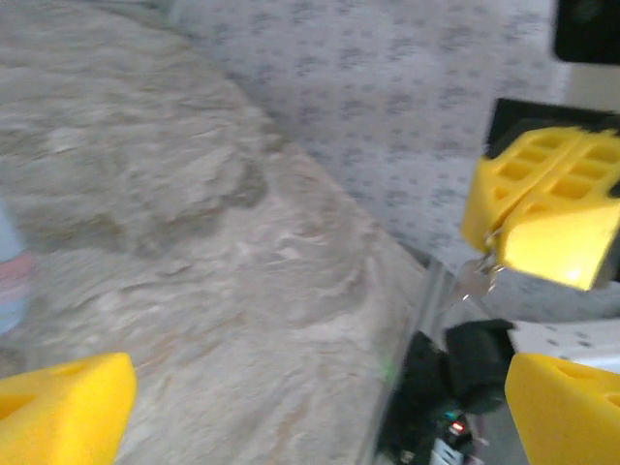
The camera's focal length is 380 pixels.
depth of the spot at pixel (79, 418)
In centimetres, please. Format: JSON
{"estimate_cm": 7.4}

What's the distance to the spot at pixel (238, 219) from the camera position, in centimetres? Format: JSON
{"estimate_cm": 49.3}

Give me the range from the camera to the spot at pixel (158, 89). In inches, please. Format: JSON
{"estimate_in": 21.9}

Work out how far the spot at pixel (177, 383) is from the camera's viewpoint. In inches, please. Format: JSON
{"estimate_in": 13.1}

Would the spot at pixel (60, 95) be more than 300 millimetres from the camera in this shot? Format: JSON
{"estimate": true}

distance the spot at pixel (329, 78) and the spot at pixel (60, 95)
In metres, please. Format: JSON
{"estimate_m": 0.410}

